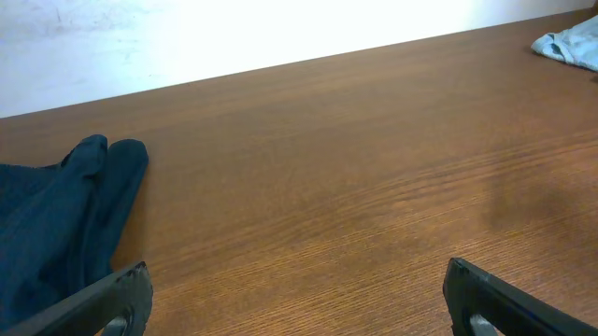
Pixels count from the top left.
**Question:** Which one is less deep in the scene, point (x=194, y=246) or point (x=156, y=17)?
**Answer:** Point (x=194, y=246)

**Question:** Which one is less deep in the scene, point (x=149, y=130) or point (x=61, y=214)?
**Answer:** Point (x=61, y=214)

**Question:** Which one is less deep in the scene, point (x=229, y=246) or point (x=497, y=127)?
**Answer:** Point (x=229, y=246)

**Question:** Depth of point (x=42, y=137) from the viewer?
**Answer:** 18in

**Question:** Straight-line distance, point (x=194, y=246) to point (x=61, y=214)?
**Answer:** 4in

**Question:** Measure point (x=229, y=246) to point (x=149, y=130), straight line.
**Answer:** 11in

